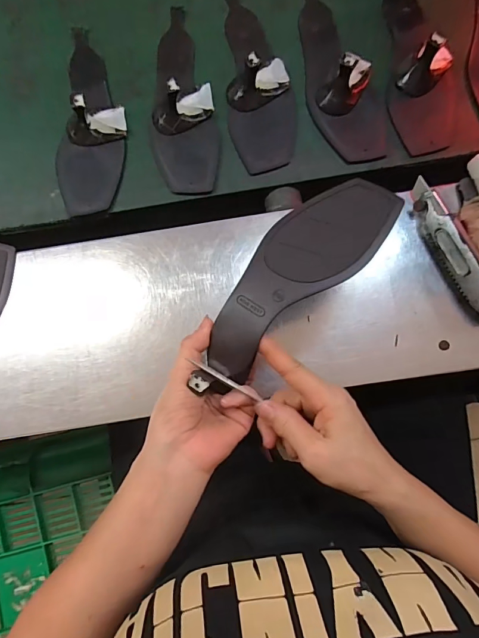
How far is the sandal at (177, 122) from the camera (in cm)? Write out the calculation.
Endpoints: (182, 6), (182, 194)
Real size ≈ 21.0 cm
Apparent size = 194 − 6 = 188 px
Focal length ≈ 380 px
Depth = focal length × real size / apparent size = 380 × 21.0 / 188 = 42.4 cm
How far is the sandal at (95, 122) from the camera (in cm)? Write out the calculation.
Endpoints: (88, 40), (66, 212)
Real size ≈ 19.4 cm
Apparent size = √((88 − 66)² + (212 − 40)²) = 173 px
Depth = focal length × real size / apparent size = 380 × 19.4 / 173 = 42.6 cm
